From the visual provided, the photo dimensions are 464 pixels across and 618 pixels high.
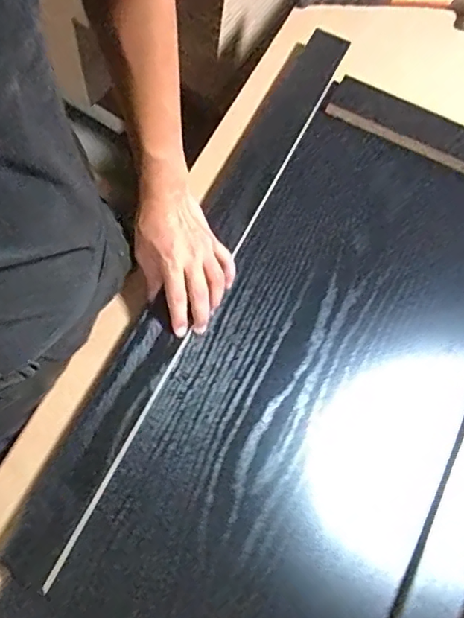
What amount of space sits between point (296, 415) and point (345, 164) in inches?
13.42

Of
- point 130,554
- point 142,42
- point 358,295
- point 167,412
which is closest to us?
point 142,42

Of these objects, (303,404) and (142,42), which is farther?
(303,404)

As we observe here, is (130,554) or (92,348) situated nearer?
(130,554)

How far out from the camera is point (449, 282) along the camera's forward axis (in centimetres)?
67.6

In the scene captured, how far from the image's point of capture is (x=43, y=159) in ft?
1.00

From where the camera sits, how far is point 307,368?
0.60 meters

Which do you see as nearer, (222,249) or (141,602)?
(141,602)

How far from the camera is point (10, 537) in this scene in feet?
1.64

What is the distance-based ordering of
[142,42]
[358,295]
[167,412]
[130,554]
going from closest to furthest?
[142,42] → [130,554] → [167,412] → [358,295]

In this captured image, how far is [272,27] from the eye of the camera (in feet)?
3.95

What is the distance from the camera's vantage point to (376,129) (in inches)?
28.81

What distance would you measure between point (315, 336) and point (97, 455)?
27.6 cm

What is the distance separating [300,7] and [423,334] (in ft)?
1.76

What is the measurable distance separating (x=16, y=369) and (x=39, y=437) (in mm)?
151

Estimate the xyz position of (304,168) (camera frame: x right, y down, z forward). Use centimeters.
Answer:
(9.0, -17.8, 71.0)

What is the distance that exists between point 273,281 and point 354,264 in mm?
101

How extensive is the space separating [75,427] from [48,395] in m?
0.05

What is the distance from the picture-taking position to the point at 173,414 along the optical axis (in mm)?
560

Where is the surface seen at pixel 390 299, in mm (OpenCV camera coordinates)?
(185, -8, 655)

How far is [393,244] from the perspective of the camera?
0.69m

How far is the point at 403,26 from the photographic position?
1046 millimetres

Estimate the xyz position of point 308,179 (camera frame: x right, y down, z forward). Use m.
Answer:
(0.095, -0.164, 0.708)
